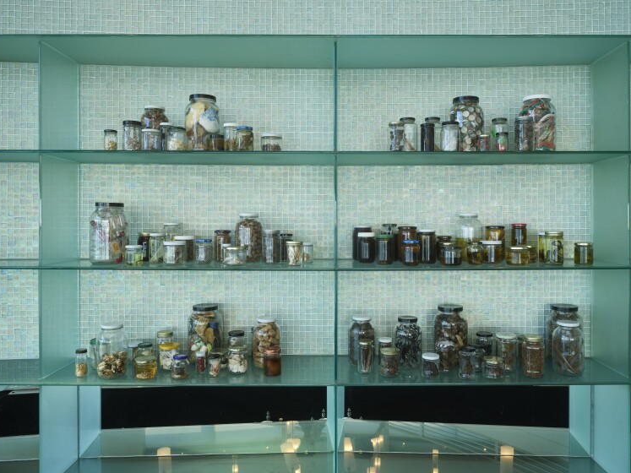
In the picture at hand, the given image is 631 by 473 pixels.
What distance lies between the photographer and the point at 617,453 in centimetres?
178

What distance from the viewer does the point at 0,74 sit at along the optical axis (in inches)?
80.4

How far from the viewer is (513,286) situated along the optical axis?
2019mm

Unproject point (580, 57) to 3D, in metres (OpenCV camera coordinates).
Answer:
(1.08, -0.73, 1.90)

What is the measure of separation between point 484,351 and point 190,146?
4.60 ft

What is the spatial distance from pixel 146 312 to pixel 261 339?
21.0 inches

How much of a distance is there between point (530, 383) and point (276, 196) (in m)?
1.24

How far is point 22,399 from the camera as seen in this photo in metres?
1.99

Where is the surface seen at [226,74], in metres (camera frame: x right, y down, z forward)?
(-0.38, -0.69, 2.04)

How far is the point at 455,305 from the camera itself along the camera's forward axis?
6.50 feet

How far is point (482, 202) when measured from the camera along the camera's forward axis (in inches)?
79.2

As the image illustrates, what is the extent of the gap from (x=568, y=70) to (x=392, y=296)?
123 centimetres

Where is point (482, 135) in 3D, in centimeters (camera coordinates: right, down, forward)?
(66, -40, 183)

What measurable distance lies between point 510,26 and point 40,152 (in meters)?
1.95

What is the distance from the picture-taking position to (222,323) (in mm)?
2000

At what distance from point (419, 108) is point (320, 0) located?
0.63 meters

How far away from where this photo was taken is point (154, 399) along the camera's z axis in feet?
6.59

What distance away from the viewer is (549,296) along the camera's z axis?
2010 millimetres
